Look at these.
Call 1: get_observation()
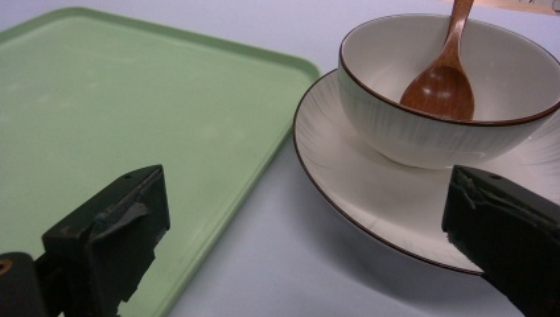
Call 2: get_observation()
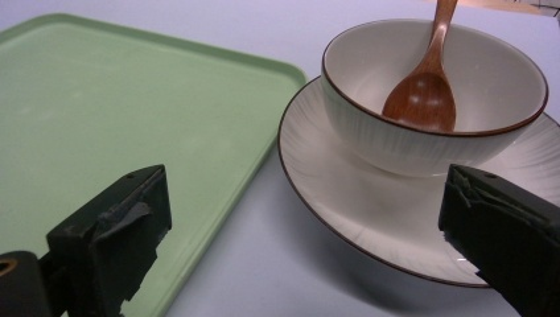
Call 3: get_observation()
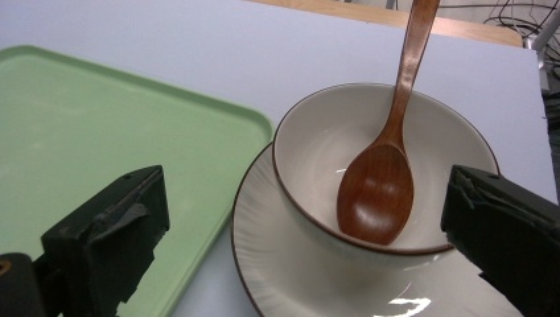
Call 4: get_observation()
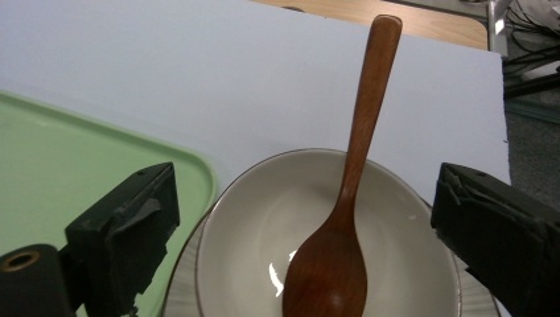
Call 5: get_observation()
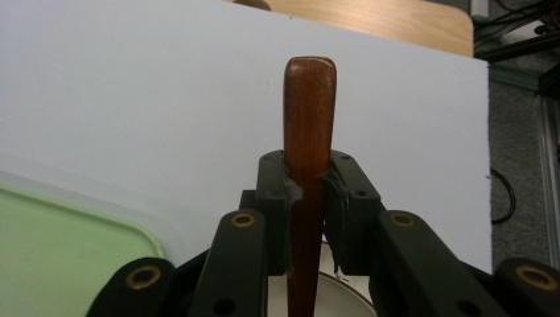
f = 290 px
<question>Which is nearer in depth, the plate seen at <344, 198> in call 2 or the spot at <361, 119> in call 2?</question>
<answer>The spot at <361, 119> in call 2.</answer>
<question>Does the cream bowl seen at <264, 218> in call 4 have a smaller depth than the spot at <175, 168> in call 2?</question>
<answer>Yep.</answer>
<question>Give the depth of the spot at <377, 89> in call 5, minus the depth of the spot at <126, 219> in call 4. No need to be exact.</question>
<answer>20 centimeters.</answer>
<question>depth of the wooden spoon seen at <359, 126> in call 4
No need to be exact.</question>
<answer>15 centimeters.</answer>
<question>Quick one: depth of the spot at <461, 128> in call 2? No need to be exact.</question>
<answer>19 centimeters.</answer>
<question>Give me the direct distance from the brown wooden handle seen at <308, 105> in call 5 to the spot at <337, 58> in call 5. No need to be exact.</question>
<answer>21 centimeters.</answer>
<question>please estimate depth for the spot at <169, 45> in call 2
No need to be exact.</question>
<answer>32 centimeters.</answer>
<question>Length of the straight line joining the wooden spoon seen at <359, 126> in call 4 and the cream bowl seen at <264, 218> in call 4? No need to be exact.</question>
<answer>8 centimeters.</answer>
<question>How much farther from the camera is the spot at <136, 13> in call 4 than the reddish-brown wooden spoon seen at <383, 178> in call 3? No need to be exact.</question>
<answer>18 centimeters.</answer>
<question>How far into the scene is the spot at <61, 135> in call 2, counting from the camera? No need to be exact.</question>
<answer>24 centimeters.</answer>
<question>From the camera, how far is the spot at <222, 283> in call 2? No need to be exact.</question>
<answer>16 centimeters.</answer>
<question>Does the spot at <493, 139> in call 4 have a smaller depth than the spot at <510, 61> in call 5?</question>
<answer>Yep.</answer>
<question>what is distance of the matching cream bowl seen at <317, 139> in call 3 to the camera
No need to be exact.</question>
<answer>20 centimeters.</answer>
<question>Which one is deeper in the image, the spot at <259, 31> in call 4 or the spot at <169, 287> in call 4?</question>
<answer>The spot at <259, 31> in call 4.</answer>
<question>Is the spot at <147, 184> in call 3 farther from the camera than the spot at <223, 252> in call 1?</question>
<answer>Nope.</answer>
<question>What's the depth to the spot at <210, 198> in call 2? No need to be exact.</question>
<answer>19 centimeters.</answer>
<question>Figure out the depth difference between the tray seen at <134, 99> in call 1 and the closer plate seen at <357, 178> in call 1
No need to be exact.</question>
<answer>7 centimeters.</answer>
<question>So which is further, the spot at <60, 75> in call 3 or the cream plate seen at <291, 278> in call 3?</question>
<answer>The spot at <60, 75> in call 3.</answer>
